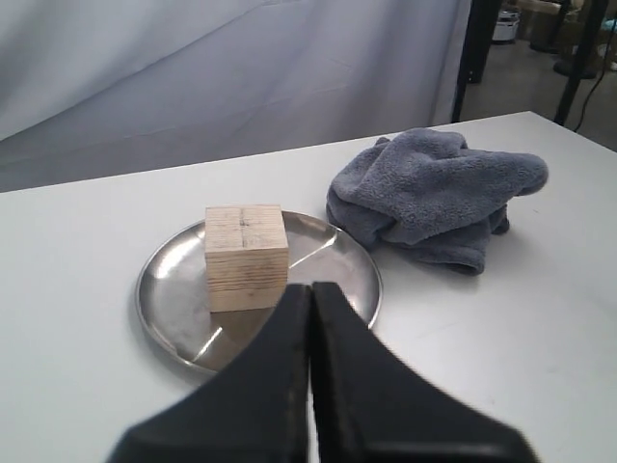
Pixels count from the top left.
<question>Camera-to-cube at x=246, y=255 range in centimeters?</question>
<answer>45.9 cm</answer>
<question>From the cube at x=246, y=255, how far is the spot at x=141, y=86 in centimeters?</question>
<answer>79.6 cm</answer>
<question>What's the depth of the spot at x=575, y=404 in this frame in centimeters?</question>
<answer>42.5 cm</answer>
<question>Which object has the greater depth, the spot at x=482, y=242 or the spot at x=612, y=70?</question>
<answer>the spot at x=612, y=70</answer>
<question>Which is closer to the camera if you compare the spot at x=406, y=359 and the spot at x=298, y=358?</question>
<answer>the spot at x=298, y=358</answer>
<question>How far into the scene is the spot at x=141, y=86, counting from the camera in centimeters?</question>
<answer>110.6 cm</answer>
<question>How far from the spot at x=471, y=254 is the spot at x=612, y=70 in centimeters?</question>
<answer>453.0 cm</answer>
